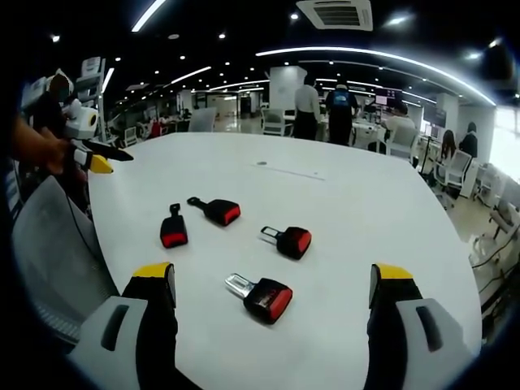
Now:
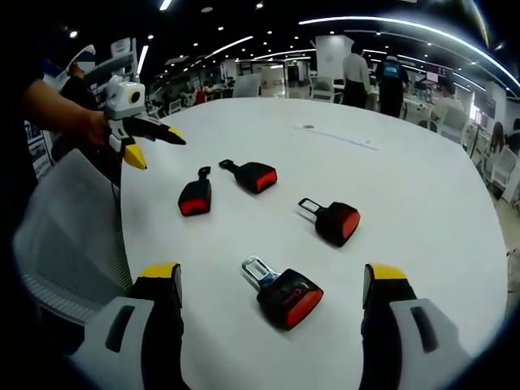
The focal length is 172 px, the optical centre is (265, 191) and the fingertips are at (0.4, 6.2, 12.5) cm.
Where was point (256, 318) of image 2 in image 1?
[243, 318]
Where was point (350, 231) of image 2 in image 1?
[305, 247]
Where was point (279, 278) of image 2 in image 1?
[256, 285]
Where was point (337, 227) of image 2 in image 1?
[294, 245]
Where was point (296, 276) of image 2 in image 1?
[270, 282]
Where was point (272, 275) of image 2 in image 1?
[251, 285]
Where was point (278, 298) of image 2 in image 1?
[260, 299]
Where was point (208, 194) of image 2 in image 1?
[184, 228]
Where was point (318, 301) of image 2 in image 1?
[290, 298]
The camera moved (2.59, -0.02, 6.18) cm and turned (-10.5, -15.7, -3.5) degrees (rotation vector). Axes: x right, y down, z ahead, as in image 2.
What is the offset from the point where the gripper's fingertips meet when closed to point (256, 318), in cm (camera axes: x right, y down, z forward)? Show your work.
Match in image 1: (243, 318)
Lens distortion: too large to triangulate
Depth by eye ≈ 13.8 cm
Right of the camera ≈ -0.9 cm
Down from the camera ≈ 12.7 cm
From the fingertips = (right, down, depth) - fingertips = (-0.9, 12.7, 13.8) - (0.4, 6.2, 12.5) = (-1.3, 6.5, 1.3) cm
If I closed now, would that point be between the fingertips? no
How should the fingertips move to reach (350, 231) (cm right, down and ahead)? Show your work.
Match in image 1: (305, 247)
Lens distortion: large, but it has little effect on this depth
With the camera's turn undone = (305, 247) rotated by (10.5, 15.7, 3.5) degrees = (353, 221)
Parallax in y = 221 - 231 = -10 px
Pixels from centre = 221 - 191 = 30 px
Depth = (focal length * move down - pixels from centre * move ahead) / parallax = (172 * (-0.02) - 30 * 6.18) / (-10) = (-3.44 - 185.4) / (-10) = -188.84 / (-10) = 18.9 cm
Right of the camera ≈ 10.6 cm
Down from the camera ≈ 4.8 cm
From the fingertips = (right, down, depth) - fingertips = (10.6, 4.8, 18.9) - (0.4, 6.2, 12.5) = (10.2, -1.4, 6.4) cm
If I closed now, would that point be between the fingertips? no
